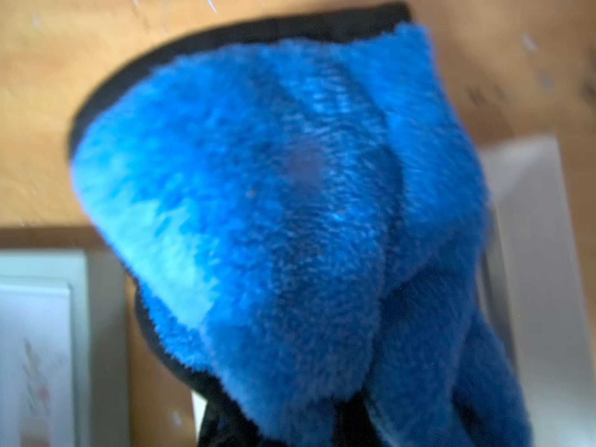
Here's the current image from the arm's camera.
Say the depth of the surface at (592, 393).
8.3 cm
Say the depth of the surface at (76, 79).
15.7 cm
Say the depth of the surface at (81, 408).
13.9 cm
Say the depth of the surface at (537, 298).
8.7 cm
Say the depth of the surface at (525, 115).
8.7 cm
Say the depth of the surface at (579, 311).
8.3 cm
